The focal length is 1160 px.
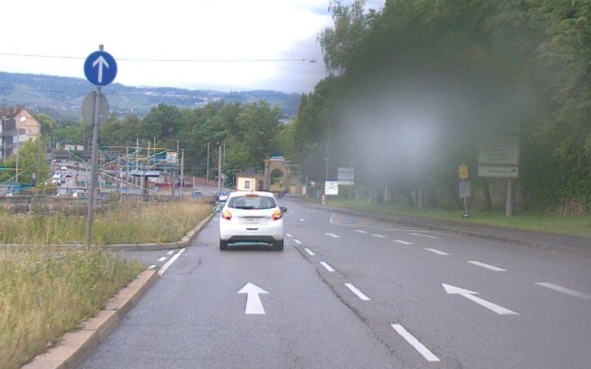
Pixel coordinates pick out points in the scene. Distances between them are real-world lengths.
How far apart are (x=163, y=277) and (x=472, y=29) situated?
1676 inches

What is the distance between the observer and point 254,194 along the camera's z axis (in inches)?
1162

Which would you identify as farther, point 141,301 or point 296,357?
point 141,301

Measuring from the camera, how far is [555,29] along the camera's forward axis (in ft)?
142

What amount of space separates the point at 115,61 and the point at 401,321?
8.56 m

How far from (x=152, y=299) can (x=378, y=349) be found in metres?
5.46

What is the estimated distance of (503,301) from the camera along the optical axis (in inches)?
622

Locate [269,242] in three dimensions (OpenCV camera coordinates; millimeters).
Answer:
(-661, 1410, 29699)

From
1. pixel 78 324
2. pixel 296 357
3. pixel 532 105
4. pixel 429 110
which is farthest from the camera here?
pixel 429 110

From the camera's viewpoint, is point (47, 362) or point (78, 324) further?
point (78, 324)

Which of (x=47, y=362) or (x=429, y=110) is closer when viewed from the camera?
(x=47, y=362)

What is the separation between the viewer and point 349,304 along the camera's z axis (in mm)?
15845

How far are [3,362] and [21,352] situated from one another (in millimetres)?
347

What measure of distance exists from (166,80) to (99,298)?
745 cm

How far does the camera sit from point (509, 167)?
2271 inches

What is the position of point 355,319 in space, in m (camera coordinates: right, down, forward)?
(0.72, 1.54, 13.75)

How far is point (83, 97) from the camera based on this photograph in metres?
19.8

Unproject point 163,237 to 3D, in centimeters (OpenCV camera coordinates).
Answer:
(-344, 132, 3030)

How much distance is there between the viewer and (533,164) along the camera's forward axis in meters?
59.8

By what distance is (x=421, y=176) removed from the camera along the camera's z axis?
248 feet

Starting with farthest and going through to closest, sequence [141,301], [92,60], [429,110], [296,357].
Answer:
[429,110], [92,60], [141,301], [296,357]

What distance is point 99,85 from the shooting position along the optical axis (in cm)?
1997

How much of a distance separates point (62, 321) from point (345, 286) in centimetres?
826
